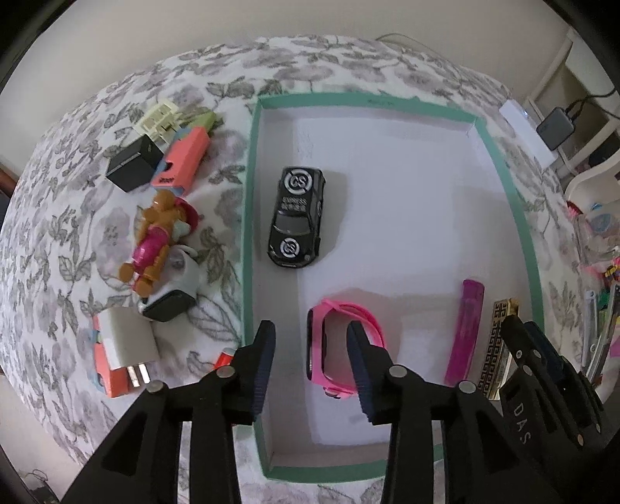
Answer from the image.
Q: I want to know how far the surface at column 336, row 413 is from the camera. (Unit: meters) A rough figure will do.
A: 0.14 meters
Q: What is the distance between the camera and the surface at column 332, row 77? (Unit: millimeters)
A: 218 millimeters
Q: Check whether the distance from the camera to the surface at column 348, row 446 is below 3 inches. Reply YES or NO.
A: NO
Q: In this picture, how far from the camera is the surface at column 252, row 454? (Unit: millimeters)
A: 134 millimeters
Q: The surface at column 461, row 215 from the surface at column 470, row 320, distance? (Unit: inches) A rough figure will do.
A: 4 inches
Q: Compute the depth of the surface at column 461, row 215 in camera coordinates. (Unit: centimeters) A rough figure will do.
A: 17 centimeters
